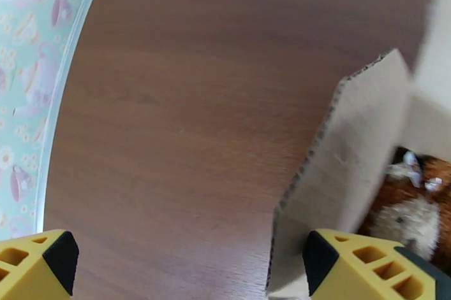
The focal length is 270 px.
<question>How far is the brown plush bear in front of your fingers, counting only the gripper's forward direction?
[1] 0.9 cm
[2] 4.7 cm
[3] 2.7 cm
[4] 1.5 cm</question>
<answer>[2] 4.7 cm</answer>
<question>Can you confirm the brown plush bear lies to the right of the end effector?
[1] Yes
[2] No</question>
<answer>[1] Yes</answer>
